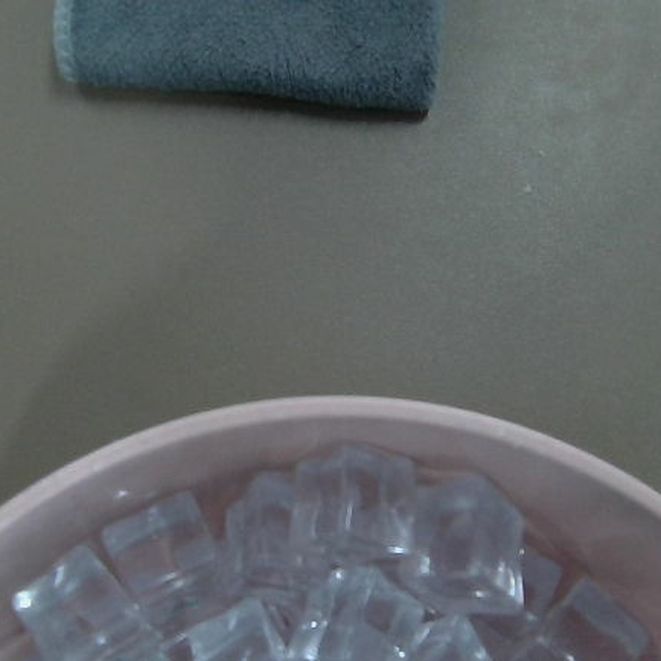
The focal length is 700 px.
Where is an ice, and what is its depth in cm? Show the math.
Position in the image: (462, 570)
Edge pixels: (414, 543), (522, 545)
Span in the image = sqrt((522 - 414)^2 + (545 - 543)^2) = 108 px
Real span ≈ 2.4 cm
Distance = focal length * real span / span in the image = 700 * 2.4 / 108 = 15.6 cm
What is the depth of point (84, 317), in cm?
22.6
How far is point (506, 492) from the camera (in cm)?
14.8
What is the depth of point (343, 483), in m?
0.155
